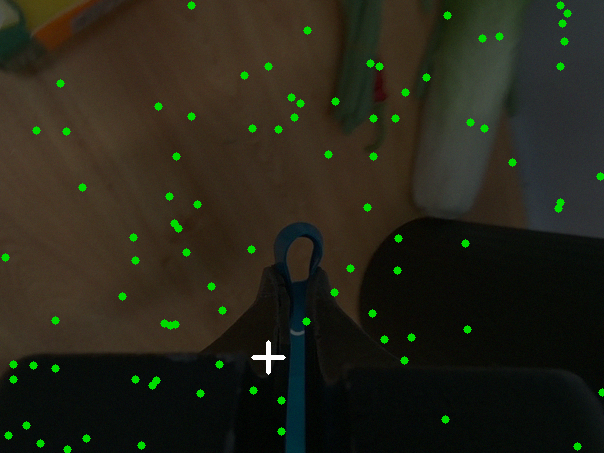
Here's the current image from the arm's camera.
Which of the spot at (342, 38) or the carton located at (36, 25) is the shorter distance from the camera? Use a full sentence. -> Weighing the spot at (342, 38) against the carton located at (36, 25) for camera distance, the nearer is the carton located at (36, 25).
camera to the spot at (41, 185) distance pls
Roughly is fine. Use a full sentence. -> Relative to the camera, the spot at (41, 185) sits at a depth of 297 mm.
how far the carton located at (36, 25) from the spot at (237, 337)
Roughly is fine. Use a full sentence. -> Measured in 3D, the distance from the carton located at (36, 25) to the spot at (237, 337) is 237 mm.
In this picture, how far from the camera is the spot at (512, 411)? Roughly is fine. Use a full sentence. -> Seen from the camera, the spot at (512, 411) lies at a depth of 31 mm.
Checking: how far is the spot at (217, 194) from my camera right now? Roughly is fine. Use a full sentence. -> The camera depth at the spot at (217, 194) is 361 mm.
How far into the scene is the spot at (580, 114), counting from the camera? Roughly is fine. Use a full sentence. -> Looking through the camera, the spot at (580, 114) is about 481 mm away.
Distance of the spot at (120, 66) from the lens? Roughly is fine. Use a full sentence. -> By my estimate, the spot at (120, 66) is 307 mm from the camera.
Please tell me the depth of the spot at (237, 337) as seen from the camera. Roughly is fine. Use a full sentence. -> Seen from the camera, the spot at (237, 337) lies at a depth of 85 mm.
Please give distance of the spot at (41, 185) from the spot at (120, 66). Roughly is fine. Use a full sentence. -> The segment joining the spot at (41, 185) and the spot at (120, 66) has a length of 106 mm.
